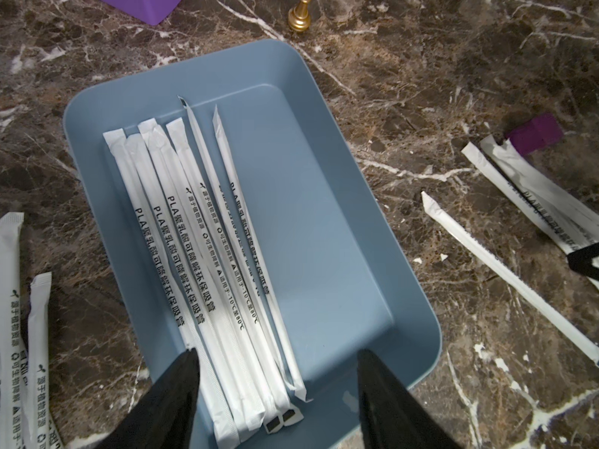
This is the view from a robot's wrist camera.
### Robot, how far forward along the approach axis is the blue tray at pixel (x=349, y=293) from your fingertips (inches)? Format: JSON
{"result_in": 4.1}

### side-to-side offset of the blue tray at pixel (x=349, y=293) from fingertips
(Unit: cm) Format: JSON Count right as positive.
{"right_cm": 6.7}

